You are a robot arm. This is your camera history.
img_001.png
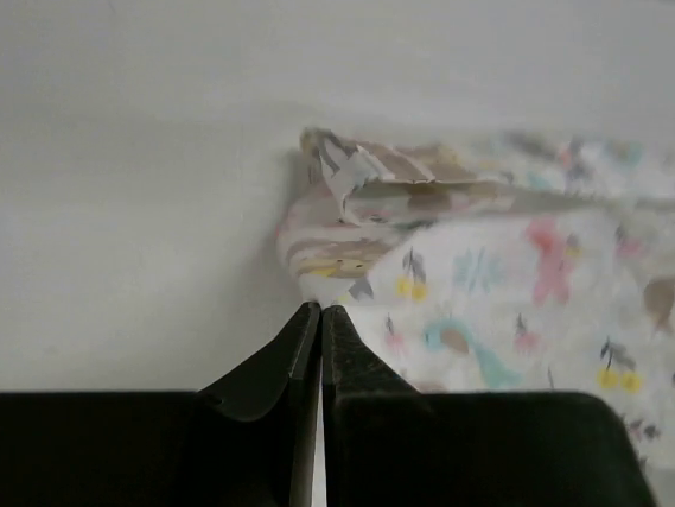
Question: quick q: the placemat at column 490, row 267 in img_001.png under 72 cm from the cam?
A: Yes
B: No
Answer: A

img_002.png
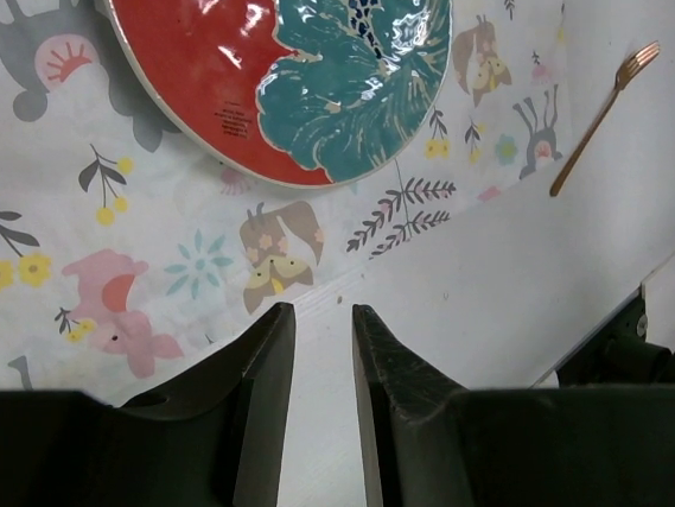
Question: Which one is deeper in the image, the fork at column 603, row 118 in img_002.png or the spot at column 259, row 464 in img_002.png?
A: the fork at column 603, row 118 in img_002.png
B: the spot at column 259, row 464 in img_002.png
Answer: A

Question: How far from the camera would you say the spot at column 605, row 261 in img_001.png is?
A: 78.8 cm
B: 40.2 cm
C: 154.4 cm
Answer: B

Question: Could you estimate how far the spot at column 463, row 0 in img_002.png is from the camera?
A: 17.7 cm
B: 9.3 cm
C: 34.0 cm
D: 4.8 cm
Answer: C

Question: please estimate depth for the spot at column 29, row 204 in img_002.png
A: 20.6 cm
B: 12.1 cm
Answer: A

